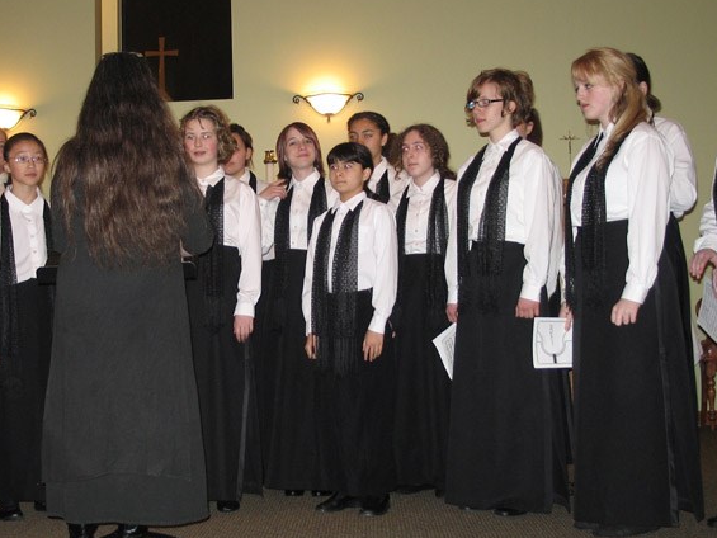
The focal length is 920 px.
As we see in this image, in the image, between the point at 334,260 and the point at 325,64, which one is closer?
the point at 334,260

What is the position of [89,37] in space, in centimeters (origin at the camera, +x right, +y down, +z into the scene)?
(-226, -195, 760)

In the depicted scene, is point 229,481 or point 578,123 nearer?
point 229,481

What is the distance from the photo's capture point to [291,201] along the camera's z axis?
472cm

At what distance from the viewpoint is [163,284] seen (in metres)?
2.86

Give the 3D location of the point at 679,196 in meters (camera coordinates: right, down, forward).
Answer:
(1.32, -0.30, 3.89)

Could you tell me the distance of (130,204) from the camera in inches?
108

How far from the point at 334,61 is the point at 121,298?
16.7 feet

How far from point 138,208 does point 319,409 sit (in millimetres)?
1740

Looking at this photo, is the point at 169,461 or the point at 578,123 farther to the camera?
the point at 578,123

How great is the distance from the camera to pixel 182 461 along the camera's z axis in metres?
2.84

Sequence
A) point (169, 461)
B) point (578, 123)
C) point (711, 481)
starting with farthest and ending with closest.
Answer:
point (578, 123)
point (711, 481)
point (169, 461)

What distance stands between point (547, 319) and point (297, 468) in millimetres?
1437

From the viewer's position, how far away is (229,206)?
13.6 ft

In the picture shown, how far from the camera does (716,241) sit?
371 cm

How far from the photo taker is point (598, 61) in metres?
3.49

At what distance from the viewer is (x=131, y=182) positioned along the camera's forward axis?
2753 mm

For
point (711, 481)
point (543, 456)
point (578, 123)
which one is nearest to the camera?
point (543, 456)

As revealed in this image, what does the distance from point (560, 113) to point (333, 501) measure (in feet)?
14.6

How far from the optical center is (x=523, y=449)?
12.3 ft

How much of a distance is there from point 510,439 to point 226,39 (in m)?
5.51

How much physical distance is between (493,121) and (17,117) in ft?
16.5

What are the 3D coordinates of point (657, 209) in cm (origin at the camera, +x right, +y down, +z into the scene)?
(106, -21, 332)
